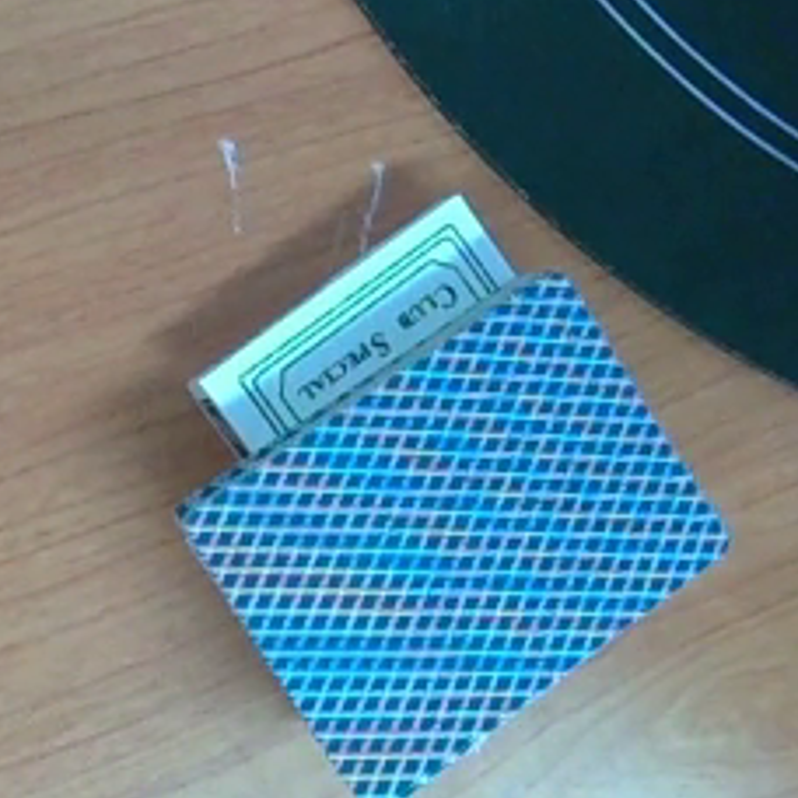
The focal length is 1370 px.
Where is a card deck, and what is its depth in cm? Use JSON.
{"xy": [474, 537], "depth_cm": 24.6}
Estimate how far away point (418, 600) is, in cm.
24.3
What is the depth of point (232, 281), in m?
0.281
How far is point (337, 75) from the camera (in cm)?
29.0
